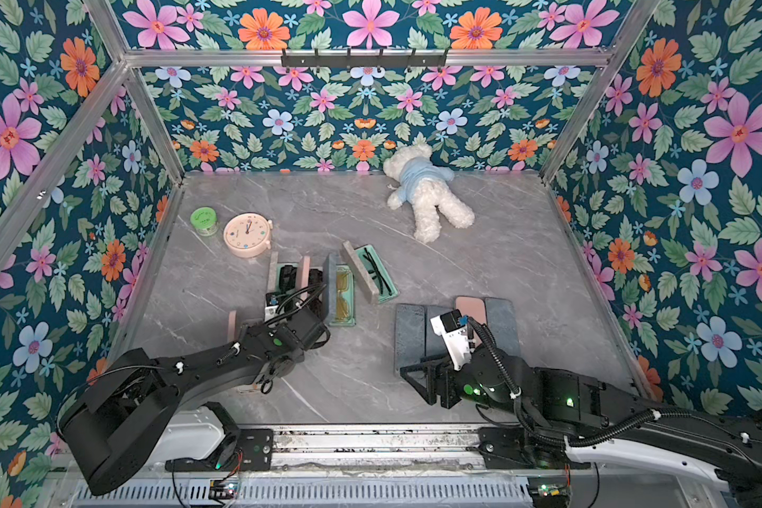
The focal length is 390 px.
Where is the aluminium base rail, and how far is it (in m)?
(296, 451), 0.760 m
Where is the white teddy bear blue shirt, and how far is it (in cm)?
(418, 179), 108.4 cm
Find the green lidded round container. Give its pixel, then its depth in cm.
(204, 220), 105.1 cm
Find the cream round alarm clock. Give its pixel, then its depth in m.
(247, 234), 1.047 m
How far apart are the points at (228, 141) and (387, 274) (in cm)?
61.4
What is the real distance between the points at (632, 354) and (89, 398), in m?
1.096
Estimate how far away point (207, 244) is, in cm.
106.1
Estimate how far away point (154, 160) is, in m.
1.142
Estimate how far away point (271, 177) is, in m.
1.228
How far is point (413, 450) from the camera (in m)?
0.761
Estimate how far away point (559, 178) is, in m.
1.219
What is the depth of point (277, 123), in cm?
112.2
